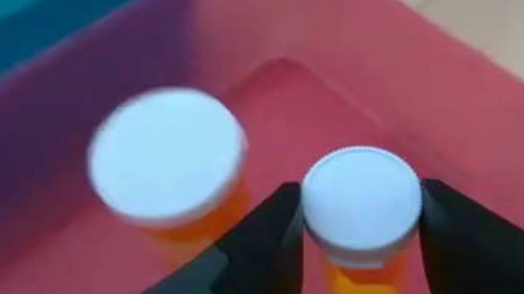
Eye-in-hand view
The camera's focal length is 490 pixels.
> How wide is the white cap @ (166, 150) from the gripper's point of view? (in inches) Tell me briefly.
The width across the white cap @ (166, 150) works out to 1.7 inches.
